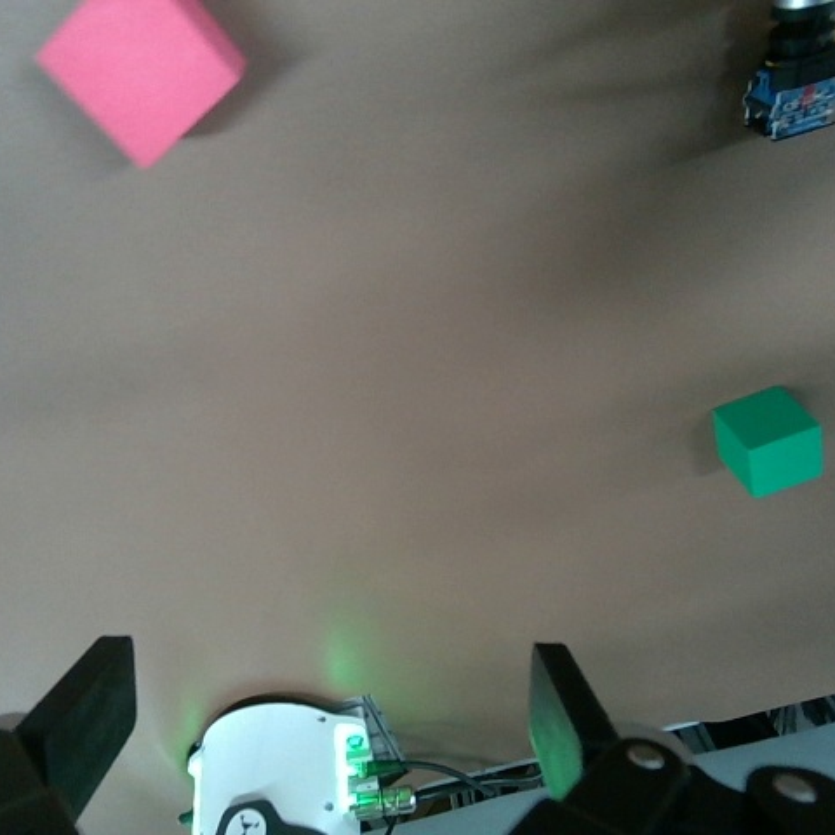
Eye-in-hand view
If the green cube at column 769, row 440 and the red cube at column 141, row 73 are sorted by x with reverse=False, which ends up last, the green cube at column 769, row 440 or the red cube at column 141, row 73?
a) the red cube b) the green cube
b)
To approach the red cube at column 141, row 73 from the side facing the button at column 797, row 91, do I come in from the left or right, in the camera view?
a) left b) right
b)
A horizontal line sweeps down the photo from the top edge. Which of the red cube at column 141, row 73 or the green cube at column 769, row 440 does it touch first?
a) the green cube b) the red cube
b)
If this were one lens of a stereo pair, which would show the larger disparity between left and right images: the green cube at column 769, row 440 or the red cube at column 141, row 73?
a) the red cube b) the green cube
a)
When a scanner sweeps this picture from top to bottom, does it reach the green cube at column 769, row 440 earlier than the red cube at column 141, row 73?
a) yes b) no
b)
